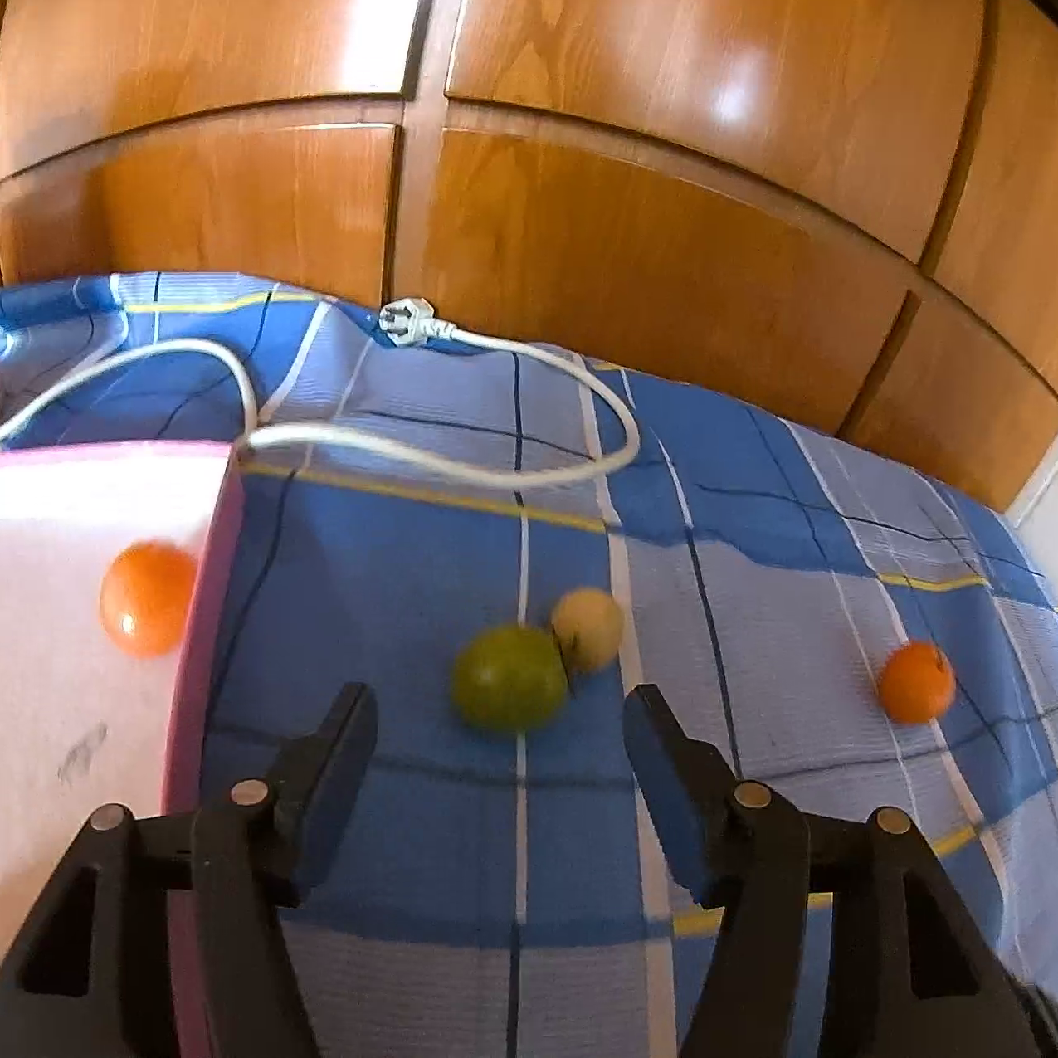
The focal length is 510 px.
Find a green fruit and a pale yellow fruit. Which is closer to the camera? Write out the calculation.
Green fruit: at (509, 681), depth: about 13.4 cm
Pale yellow fruit: at (587, 617), depth: about 16.2 cm
Comparison: 13.4 < 16.2
Closer: green fruit
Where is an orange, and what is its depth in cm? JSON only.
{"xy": [145, 595], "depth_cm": 12.1}
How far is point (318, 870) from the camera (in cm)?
6.5
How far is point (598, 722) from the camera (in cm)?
15.5
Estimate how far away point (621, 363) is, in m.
0.34
